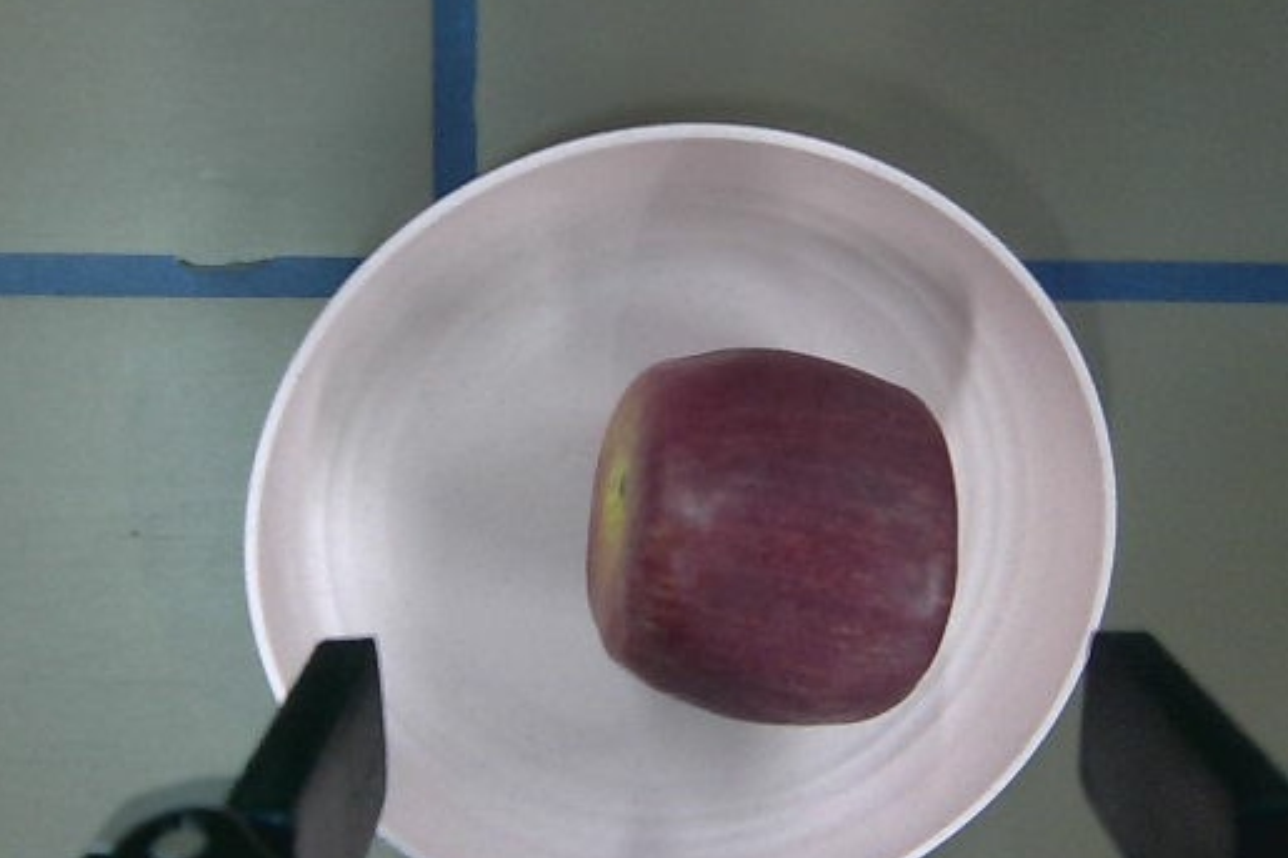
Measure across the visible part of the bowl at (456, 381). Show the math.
Real size ≈ 19.5 cm
Edge pixels: (443, 200), (926, 851)
Apparent size = √((926 - 443)² + (851 - 200)²) = 811 px
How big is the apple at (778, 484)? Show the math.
Real size ≈ 7.0 cm
Edge pixels: (757, 719), (790, 352)
Apparent size = √((790 - 757)² + (719 - 352)²) = 368 px
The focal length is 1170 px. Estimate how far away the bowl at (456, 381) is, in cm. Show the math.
Depth = focal length × real size / apparent size = 1170 × 19.5 / 811 = 28.1 cm
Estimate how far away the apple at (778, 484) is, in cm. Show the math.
Depth = focal length × real size / apparent size = 1170 × 7.0 / 368 = 22.3 cm
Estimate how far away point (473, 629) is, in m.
0.289
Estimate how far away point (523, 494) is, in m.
0.281
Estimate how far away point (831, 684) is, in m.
0.213
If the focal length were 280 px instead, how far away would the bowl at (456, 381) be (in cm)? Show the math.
Depth = focal length × real size / apparent size = 280 × 19.5 / 811 = 6.7 cm
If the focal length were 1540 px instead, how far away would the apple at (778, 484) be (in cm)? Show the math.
Depth = focal length × real size / apparent size = 1540 × 7.0 / 368 = 29.3 cm
